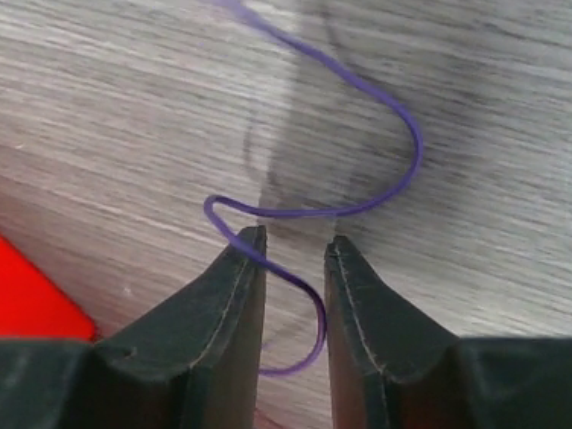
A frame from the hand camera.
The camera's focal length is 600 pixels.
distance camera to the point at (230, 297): 4.0 in.
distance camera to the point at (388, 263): 5.9 in.
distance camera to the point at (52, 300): 7.6 in.
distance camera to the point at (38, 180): 6.9 in.
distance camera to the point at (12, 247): 7.7 in.
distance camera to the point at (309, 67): 5.1 in.
